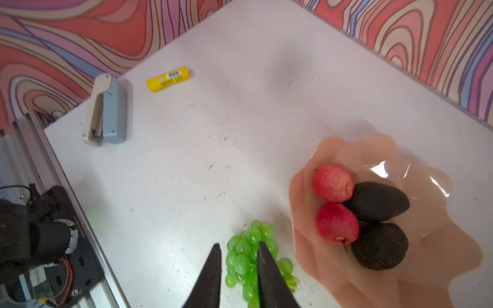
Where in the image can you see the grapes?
[241, 262]

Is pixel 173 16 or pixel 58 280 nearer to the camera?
pixel 58 280

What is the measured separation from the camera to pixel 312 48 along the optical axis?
0.44 metres

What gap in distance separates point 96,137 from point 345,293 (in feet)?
1.66

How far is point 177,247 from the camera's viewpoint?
0.995 ft

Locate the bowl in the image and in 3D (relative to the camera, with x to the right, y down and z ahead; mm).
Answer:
(427, 187), at (301, 49, 271)

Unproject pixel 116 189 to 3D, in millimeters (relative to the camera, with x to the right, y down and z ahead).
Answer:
(-237, 68, 342)

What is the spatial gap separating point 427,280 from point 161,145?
475 mm

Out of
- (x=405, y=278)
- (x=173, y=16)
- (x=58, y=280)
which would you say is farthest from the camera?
(x=173, y=16)

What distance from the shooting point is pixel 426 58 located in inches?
15.33

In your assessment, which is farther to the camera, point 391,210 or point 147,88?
point 147,88

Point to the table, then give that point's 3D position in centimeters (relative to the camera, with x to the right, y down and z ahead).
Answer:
[213,133], at (-5.0, -3.9, 37.1)

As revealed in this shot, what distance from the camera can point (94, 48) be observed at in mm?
419

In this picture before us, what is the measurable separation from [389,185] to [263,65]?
0.35 m

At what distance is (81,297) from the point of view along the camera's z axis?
27.7 cm

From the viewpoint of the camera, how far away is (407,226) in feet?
0.91

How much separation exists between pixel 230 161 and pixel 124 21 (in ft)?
1.38

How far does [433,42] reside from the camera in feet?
1.21

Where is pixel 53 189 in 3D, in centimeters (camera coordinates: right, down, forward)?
(-35.6, 6.5, 33.5)

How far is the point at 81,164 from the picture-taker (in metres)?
0.36
